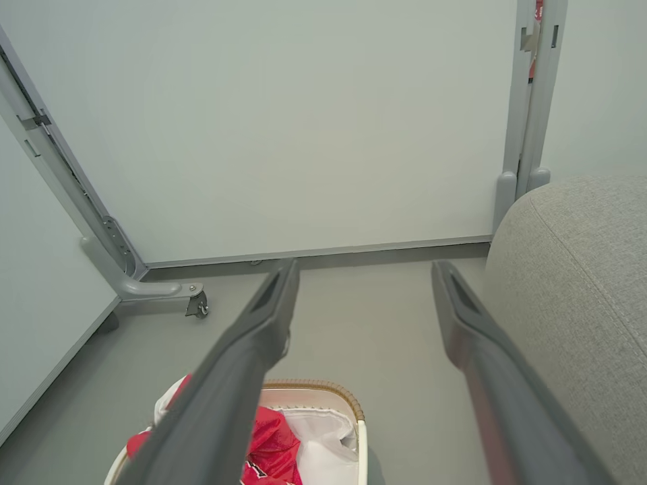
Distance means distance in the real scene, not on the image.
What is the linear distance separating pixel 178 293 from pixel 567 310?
0.792 metres

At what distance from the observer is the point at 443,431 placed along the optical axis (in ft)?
1.643

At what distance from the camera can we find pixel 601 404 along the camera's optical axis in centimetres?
23.1

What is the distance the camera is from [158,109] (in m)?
0.703

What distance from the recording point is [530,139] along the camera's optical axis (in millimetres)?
625

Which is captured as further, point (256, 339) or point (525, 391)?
point (256, 339)

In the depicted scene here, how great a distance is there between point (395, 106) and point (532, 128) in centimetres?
27.4

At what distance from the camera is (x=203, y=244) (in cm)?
89.0

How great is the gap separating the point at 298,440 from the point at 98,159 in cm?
74.2

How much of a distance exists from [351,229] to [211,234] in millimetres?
357

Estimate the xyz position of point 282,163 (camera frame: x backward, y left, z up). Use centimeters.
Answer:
(-73.2, 8.8, 17.2)

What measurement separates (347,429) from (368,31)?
637 millimetres

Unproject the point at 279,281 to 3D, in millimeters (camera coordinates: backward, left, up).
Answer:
(-100, 13, -12)

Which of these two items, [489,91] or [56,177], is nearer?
[489,91]

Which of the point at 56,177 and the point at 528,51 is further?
the point at 56,177

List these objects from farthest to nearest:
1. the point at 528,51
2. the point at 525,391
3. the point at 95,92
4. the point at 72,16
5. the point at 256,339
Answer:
the point at 95,92, the point at 72,16, the point at 528,51, the point at 256,339, the point at 525,391

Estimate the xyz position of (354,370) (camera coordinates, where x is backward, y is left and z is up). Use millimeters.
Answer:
(-626, -59, -243)

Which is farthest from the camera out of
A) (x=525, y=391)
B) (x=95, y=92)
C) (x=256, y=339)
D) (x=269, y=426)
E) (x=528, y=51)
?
(x=95, y=92)

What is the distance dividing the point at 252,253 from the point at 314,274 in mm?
171

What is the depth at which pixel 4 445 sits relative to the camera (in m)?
0.657

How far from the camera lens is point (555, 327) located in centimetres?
29.7

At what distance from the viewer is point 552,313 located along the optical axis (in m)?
0.305

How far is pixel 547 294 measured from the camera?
1.047 feet
